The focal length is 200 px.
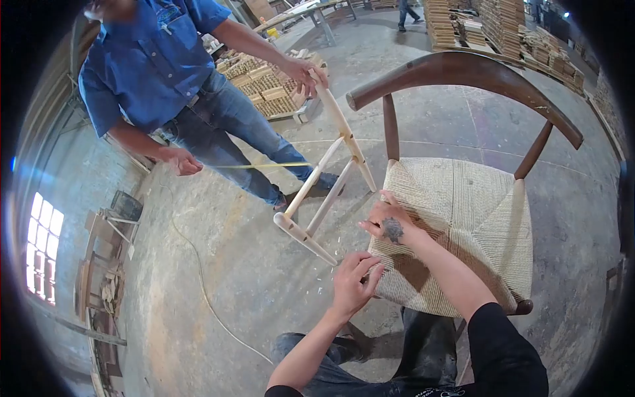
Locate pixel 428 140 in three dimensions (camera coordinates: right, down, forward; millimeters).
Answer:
(648, -419, 1086)

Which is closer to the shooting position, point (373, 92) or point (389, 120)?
point (373, 92)

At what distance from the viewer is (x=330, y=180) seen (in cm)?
113.6

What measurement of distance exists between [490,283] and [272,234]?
110.7 centimetres

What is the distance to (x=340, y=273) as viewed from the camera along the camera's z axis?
381 mm

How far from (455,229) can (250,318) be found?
111.1 cm

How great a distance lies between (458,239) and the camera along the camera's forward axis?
16.66 inches

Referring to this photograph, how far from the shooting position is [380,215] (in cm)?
45.6

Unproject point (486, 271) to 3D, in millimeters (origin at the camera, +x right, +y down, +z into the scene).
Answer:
(391, 151, 352)

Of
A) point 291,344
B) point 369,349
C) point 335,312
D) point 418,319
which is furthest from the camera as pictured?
point 369,349

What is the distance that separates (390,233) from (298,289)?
27.98 inches

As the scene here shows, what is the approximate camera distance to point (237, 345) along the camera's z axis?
95.3 centimetres

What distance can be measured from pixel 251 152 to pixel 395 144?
1794mm

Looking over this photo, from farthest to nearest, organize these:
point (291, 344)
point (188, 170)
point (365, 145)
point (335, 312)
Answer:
point (365, 145) > point (188, 170) > point (291, 344) > point (335, 312)

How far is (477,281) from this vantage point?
29.6 centimetres

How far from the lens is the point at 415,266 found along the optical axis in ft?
1.406

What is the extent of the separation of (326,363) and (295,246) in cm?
73.1

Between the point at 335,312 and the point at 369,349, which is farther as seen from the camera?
the point at 369,349

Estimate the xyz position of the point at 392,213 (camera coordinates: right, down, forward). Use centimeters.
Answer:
(15.8, 1.2, 44.6)

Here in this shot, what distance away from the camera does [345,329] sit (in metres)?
0.764

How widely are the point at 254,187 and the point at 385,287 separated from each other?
30.76 inches

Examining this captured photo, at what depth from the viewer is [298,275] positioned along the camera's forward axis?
1.007 metres
